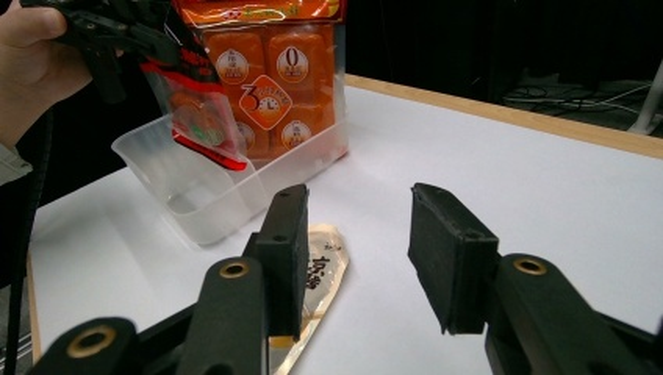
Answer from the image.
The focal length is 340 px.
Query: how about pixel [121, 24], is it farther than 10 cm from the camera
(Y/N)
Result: Y.
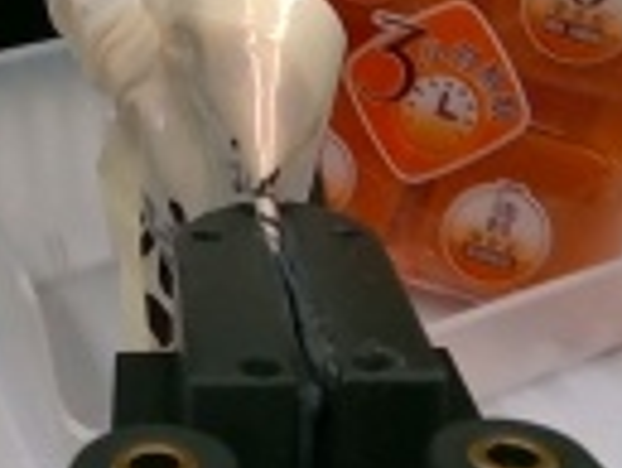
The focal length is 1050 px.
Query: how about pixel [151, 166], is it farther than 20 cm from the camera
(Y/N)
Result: N.
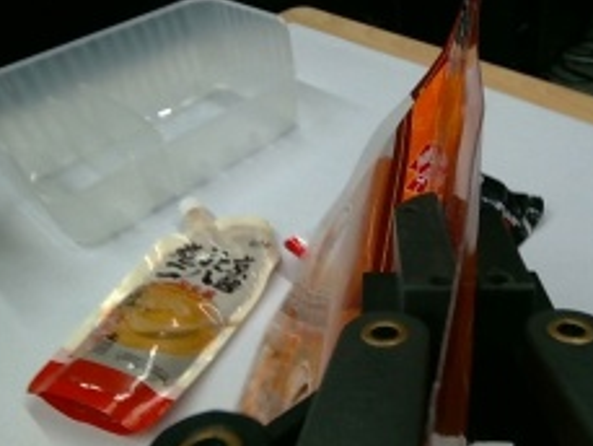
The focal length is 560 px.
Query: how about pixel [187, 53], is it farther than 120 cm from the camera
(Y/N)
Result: N.
